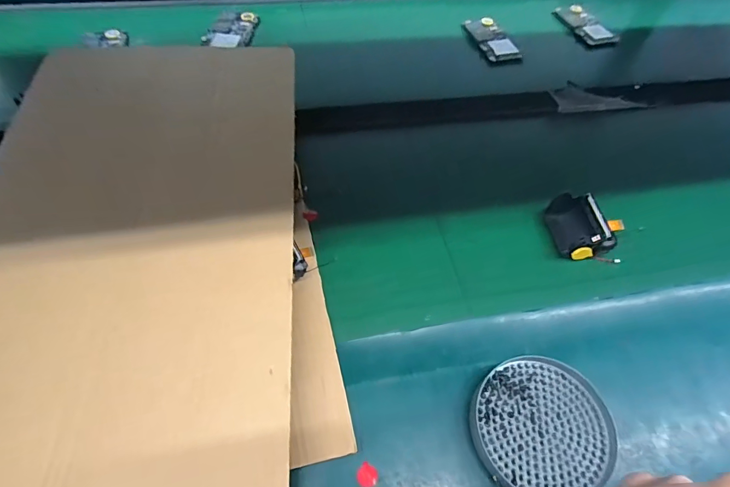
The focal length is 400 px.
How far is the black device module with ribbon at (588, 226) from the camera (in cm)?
44.6
